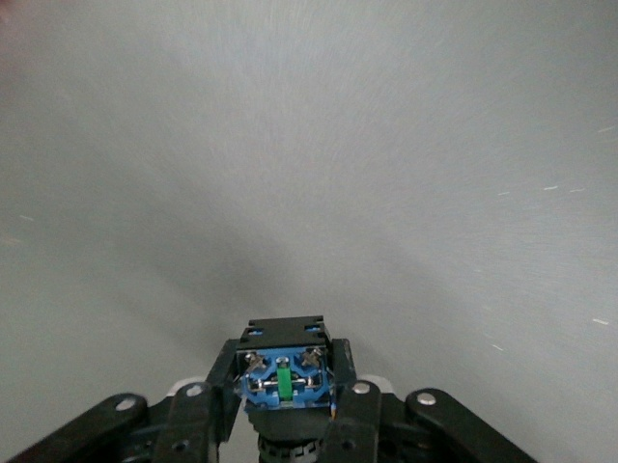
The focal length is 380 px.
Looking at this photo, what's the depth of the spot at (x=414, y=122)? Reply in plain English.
Looking through the camera, the spot at (x=414, y=122) is about 20.7 cm away.
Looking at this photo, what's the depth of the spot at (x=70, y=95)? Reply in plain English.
Looking through the camera, the spot at (x=70, y=95) is about 21.8 cm away.
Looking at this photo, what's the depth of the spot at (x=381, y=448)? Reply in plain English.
Looking through the camera, the spot at (x=381, y=448) is about 10.5 cm away.
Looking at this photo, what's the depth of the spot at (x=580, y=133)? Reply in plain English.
Looking through the camera, the spot at (x=580, y=133) is about 20.1 cm away.
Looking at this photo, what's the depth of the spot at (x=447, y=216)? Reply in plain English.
Looking through the camera, the spot at (x=447, y=216) is about 21.4 cm away.
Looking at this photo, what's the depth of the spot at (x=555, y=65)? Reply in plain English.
Looking through the camera, the spot at (x=555, y=65) is about 19.6 cm away.
